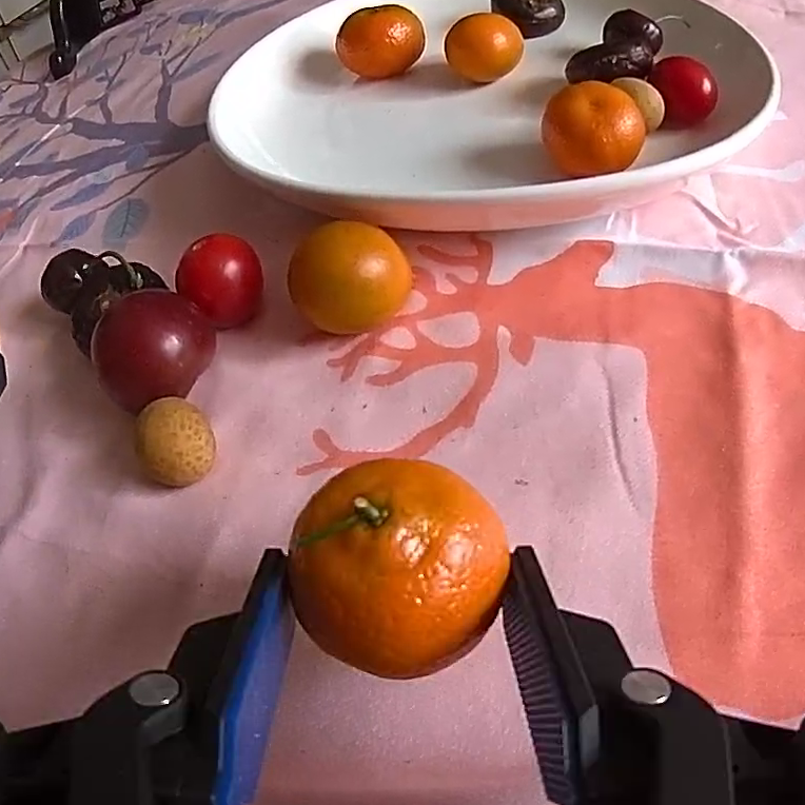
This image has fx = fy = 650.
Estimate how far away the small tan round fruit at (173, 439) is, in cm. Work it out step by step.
Physical size ~ 2.6 cm
Edge pixels: (156, 401), (194, 483)
Size in pixels = sqrt((194 - 156)**2 + (483 - 401)**2) = 90 px
Distance = focal length * physical size / size in pixels = 650 * 2.6 / 90 = 18.8 cm
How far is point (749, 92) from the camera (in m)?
0.216
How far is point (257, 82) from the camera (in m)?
0.292
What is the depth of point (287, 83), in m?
0.305
